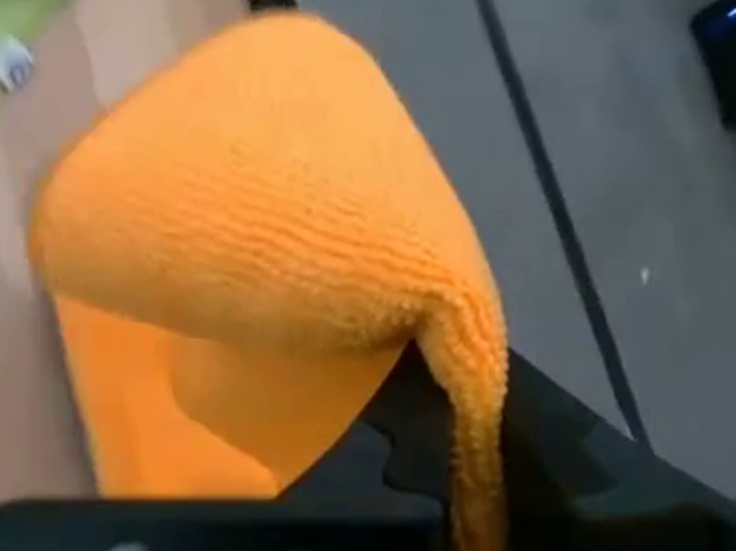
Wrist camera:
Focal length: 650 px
**Question:** If I'm looking through this camera, how far away is the surface at (718, 259)? Reply in plain English.
**Answer:** Approximately 229 cm.

**Question:** At what distance from the camera does the surface at (87, 259) appear? Reply in plain English.
**Answer:** Roughly 10 cm from the viewpoint.

**Question:** Report the depth difference of the surface at (564, 15) with respect to the surface at (217, 7). Reply in plain English.
**Answer:** Estimated 176 cm.

**Question:** am i right that the surface at (654, 239) is further from camera than the surface at (63, 5)
True or false?
**Answer:** true

**Question:** i need the depth for the surface at (538, 43)
Reply in plain English.
**Answer:** It's 202 cm away.

**Question:** What is the Euclidean distance between the surface at (538, 43) and the surface at (564, 15)? Reply in plain English.
**Answer:** I get 21 cm.

